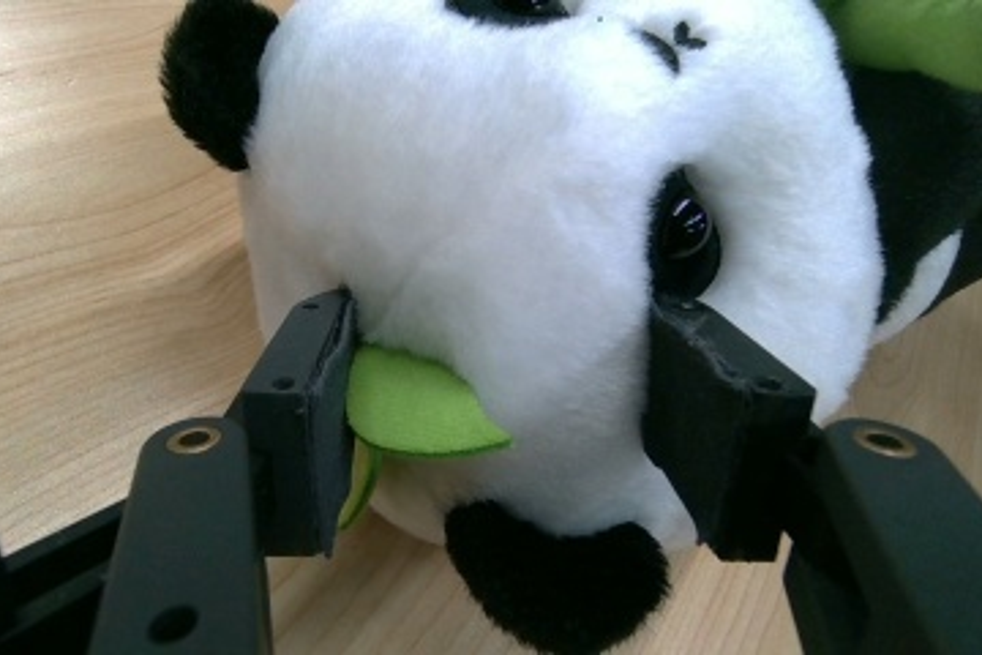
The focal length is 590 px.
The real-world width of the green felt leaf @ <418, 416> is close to 2.0 centimetres.
